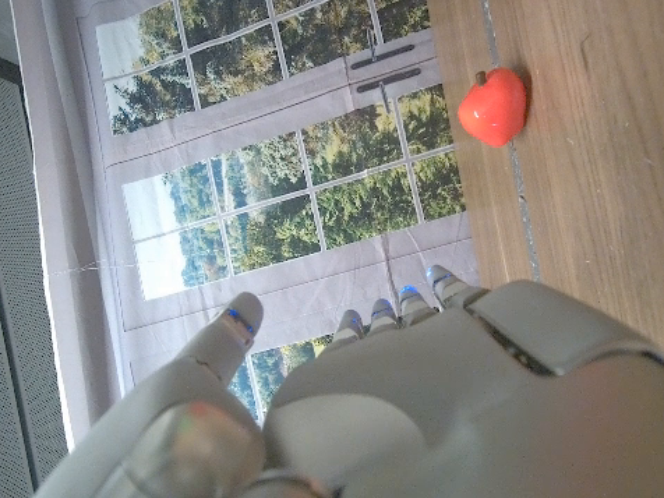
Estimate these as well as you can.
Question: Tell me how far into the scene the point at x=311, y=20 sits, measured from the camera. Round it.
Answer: About 0.64 m.

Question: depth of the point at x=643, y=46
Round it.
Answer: About 0.14 m.

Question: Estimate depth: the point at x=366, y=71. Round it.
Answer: About 0.61 m.

